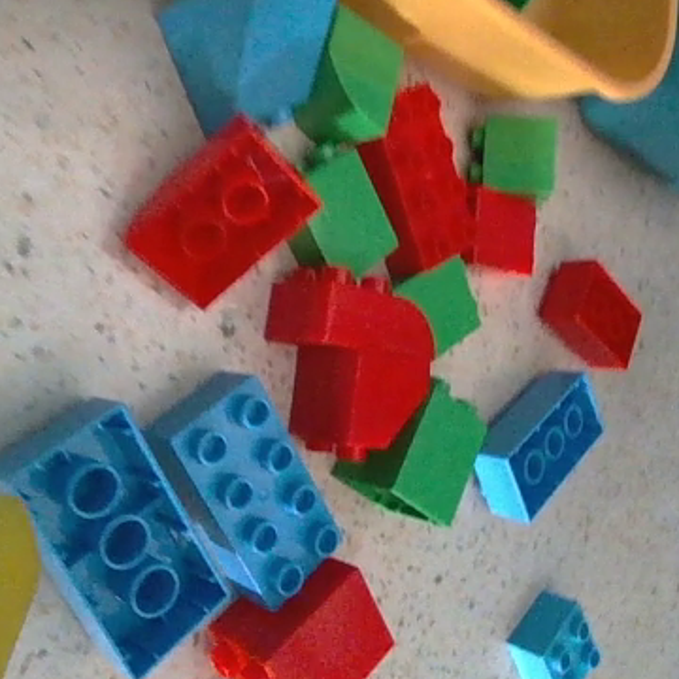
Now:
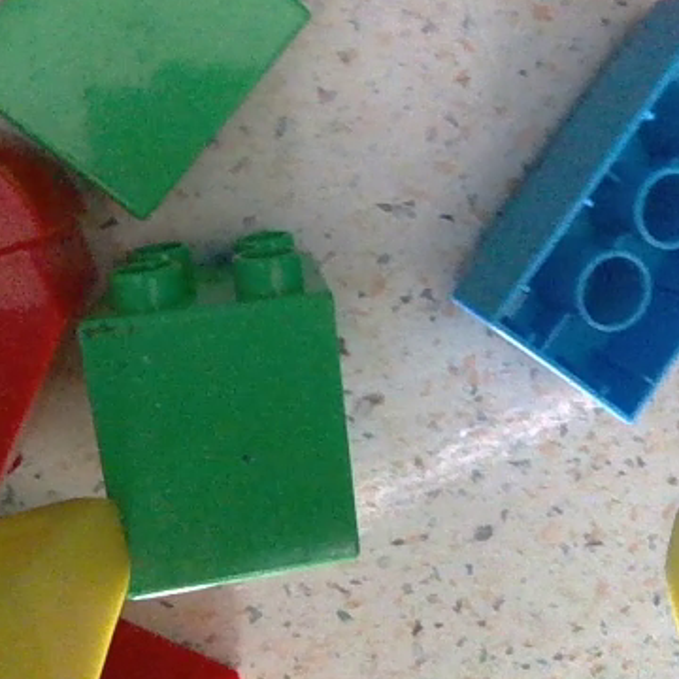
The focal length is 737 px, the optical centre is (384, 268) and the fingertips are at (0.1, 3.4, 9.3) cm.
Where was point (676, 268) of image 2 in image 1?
[547, 470]
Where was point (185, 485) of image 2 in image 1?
[435, 468]
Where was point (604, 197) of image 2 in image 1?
[540, 429]
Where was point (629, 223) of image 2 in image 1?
[543, 443]
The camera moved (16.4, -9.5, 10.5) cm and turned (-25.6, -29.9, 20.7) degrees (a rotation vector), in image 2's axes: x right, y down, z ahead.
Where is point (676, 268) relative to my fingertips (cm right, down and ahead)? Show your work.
In image 1: (547, 470)
Lens distortion: small
With the camera's turn undone = (547, 470) rotated by (25.6, 29.9, -20.7) degrees = (1074, -40)
Parallax in x = 1074 − 676 = 398 px
Pixels from centre = 1074 − 384 = 690 px
Depth = (focal length × move right − pixels from centre × move ahead) ÷ parallax = (737 × 16.4 − 690 × 10.5) ÷ 398 = (12086.8 − 7245) ÷ 398 = 4841.8 ÷ 398 = 12.2 cm
Right of the camera = (x − centre x) × depth ÷ focal length = (676 − 384) × 12.2 ÷ 737 = 4.8 cm
Down from the camera = (y − centre y) × depth ÷ focal length = (268 − 268) × 12.2 ÷ 737 = 0.0 cm
From the fingertips = (right, down, depth) − fingertips = (4.8, 0.0, 12.2) − (0.1, 3.4, 9.3) = (4.7, -3.4, 2.9) cm
Would closing now pinch that exact spot? no
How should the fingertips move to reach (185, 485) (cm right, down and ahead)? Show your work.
In image 1: (435, 468)
Lens distortion: small
With the camera's turn undone = (435, 468) rotated by (25.6, 29.9, -20.7) degrees = (893, 18)
Parallax in x = 893 − 185 = 708 px
Pixels from centre = 893 − 384 = 509 px
Depth = (focal length × move right − pixels from centre × move ahead) ÷ parallax = (737 × 16.4 − 509 × 10.5) ÷ 708 = (12086.8 − 5344.5) ÷ 708 = 6742.3 ÷ 708 = 9.5 cm
Right of the camera = (x − centre x) × depth ÷ focal length = (185 − 384) × 9.5 ÷ 737 = -2.6 cm
Down from the camera = (y − centre y) × depth ÷ focal length = (485 − 268) × 9.5 ÷ 737 = 2.8 cm
From the fingertips = (right, down, depth) − fingertips = (-2.6, 2.8, 9.5) − (0.1, 3.4, 9.3) = (-2.7, -0.6, 0.2) cm
Would closing now pinch that exact spot? maybe
